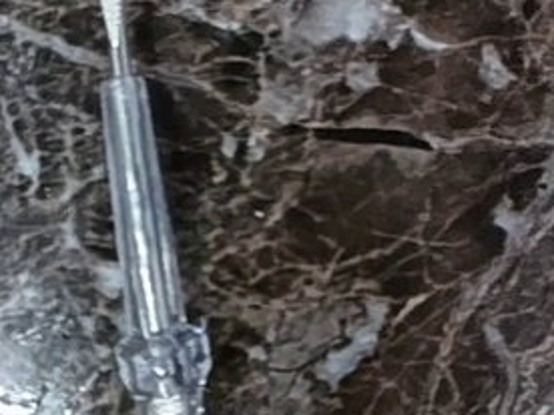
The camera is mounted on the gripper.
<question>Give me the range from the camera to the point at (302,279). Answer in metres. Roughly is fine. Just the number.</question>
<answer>0.10</answer>
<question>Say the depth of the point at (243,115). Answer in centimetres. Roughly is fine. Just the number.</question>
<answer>10</answer>
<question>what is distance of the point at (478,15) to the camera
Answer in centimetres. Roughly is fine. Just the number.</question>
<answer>10</answer>
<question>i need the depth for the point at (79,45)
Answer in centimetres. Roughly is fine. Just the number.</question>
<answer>10</answer>
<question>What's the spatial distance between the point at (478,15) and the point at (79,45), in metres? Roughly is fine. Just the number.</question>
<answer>0.06</answer>
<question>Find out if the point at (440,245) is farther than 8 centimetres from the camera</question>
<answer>Yes.</answer>
